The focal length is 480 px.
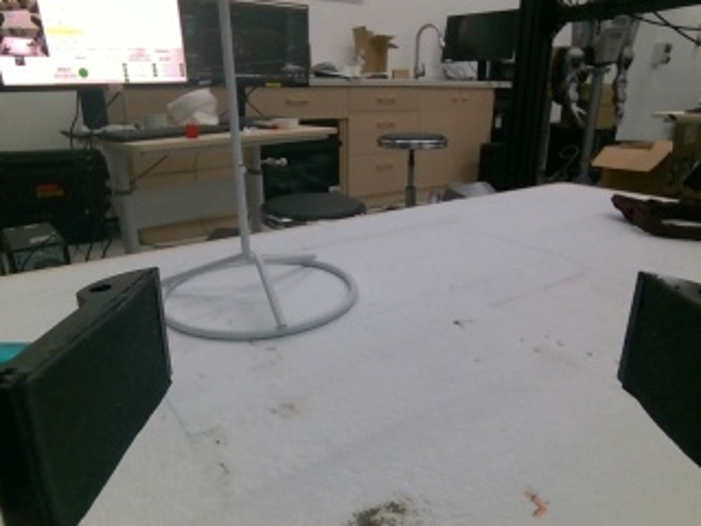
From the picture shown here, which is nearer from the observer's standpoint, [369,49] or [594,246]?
[594,246]

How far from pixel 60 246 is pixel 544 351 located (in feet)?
5.219

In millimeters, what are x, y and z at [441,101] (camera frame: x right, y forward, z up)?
(618, 3226, 1097)

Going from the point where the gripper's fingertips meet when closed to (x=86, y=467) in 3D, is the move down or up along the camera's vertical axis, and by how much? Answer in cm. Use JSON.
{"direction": "down", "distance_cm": 2.2}

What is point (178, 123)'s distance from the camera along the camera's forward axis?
1749 millimetres

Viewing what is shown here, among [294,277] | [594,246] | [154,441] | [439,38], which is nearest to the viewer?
[154,441]

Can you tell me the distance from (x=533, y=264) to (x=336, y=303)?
0.591 feet

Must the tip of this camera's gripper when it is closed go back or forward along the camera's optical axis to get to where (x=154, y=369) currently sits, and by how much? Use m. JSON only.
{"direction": "back", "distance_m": 0.024}

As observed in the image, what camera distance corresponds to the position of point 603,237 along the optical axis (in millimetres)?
463

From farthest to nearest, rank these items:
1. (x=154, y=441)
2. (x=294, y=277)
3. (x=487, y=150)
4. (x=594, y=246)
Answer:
(x=487, y=150), (x=594, y=246), (x=294, y=277), (x=154, y=441)

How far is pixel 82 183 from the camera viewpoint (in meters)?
2.391

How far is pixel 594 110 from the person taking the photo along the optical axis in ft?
11.008

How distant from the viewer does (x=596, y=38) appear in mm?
3346

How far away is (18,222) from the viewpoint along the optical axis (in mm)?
2349

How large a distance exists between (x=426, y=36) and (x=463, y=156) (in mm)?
926

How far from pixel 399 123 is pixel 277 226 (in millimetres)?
2039

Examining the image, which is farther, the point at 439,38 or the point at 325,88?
the point at 439,38

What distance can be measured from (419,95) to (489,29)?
0.860 metres

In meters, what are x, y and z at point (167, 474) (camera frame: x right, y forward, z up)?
(-0.069, 0.176, -0.079)

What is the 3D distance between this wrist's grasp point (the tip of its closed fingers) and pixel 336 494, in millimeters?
96

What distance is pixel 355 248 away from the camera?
433 mm

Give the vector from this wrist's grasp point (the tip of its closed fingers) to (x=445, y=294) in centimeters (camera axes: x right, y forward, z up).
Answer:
(5.8, 22.2, -1.6)

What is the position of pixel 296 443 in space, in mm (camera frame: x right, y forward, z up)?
(-22, 193, -74)

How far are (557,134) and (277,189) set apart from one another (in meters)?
2.196

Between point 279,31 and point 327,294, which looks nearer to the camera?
point 327,294

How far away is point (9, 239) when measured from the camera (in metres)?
1.489

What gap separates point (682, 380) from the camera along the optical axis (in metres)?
0.082
